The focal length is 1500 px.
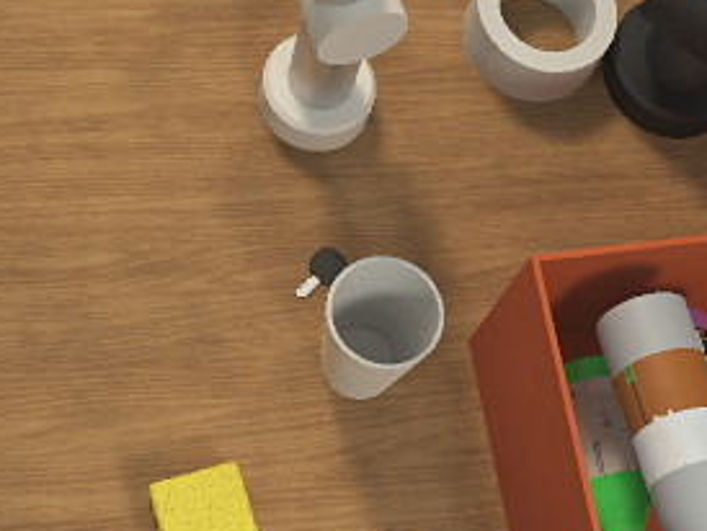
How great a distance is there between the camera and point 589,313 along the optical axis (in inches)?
41.80

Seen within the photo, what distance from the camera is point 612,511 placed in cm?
100.6

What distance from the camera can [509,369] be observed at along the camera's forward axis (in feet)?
3.28

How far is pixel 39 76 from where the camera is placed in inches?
43.64
